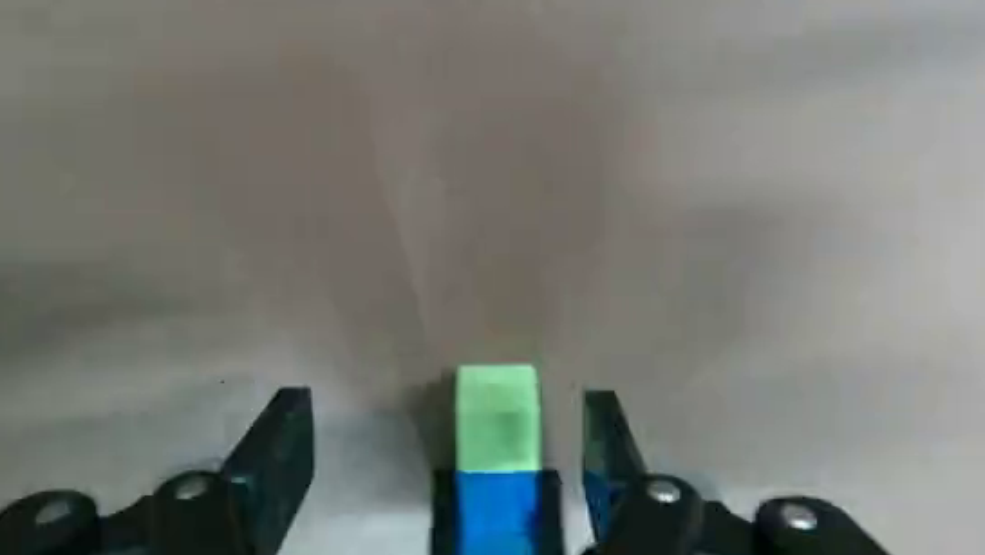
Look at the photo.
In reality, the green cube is 0.8 in wide.
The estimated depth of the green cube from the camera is 6.4 in.
